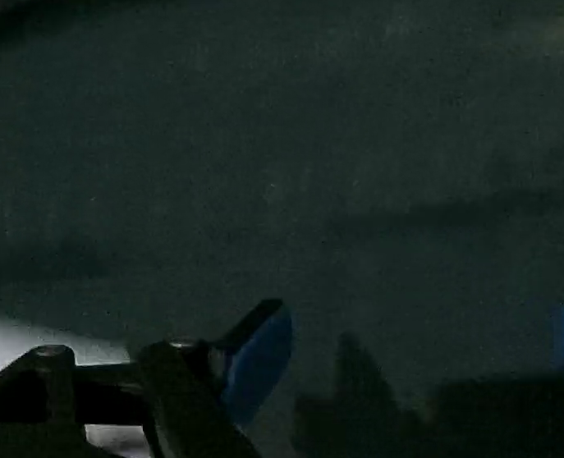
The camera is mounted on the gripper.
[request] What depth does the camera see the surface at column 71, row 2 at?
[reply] Somewhere near 35.2 centimetres.
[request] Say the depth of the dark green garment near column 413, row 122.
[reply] Maybe 24.6 centimetres.
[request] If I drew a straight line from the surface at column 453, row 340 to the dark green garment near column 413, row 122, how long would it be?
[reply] roughly 9.1 centimetres
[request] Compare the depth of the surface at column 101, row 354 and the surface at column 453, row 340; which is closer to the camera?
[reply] Pretty sure it's the surface at column 453, row 340.
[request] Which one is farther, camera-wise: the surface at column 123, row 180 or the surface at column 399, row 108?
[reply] The surface at column 123, row 180, I'd say.
